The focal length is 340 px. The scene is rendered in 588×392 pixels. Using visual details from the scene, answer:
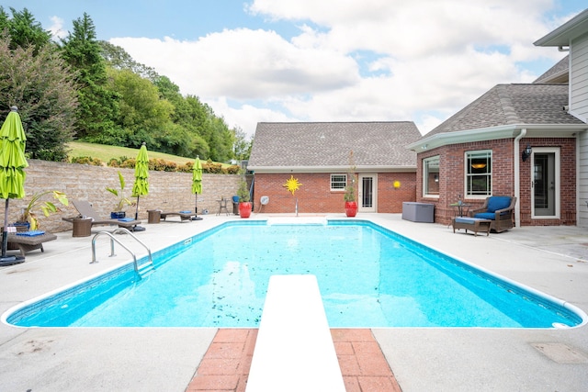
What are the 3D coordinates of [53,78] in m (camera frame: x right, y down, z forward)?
(-7.04, -3.45, 9.96)

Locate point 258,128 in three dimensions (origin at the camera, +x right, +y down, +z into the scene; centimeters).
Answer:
(-221, -420, 2128)

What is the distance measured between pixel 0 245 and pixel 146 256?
285cm

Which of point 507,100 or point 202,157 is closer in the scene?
point 507,100

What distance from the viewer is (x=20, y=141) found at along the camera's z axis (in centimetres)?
603

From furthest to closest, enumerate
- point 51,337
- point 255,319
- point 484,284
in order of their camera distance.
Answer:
1. point 484,284
2. point 255,319
3. point 51,337

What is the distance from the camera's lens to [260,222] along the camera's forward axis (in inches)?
559

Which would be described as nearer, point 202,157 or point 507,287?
point 507,287

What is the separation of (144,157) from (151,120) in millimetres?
29368

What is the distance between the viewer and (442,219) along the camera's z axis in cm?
1278

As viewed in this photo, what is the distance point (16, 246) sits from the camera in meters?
6.44

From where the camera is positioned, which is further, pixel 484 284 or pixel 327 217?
pixel 327 217

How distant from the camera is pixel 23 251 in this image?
6371 mm

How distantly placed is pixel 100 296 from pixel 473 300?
5.26 metres

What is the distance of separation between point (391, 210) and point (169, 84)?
44631 mm

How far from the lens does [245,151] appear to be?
49.4 meters

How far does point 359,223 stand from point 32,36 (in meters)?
25.5

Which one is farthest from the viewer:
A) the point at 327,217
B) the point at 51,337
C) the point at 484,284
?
the point at 327,217

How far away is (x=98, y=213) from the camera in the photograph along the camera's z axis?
454 inches

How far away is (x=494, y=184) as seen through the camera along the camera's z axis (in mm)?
11305

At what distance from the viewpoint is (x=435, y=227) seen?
11.7 m

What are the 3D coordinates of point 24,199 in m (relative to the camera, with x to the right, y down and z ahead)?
(-6.80, 0.09, 8.58)

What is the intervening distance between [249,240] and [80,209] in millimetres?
4814
